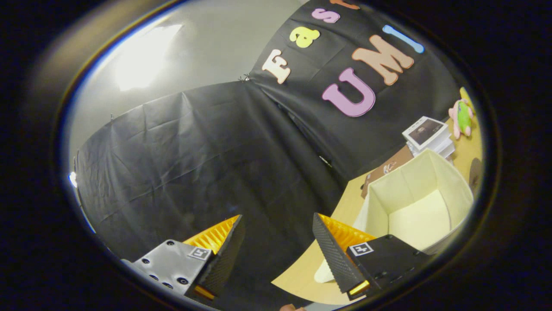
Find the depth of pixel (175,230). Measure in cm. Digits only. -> 39.7
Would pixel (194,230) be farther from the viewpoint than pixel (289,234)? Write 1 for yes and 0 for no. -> 0
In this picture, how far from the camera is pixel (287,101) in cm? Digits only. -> 108.9
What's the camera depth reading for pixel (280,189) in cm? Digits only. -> 73.2
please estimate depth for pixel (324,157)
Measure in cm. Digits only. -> 108.1
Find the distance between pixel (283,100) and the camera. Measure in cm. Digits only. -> 110.5
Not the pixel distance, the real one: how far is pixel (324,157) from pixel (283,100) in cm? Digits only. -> 64.2
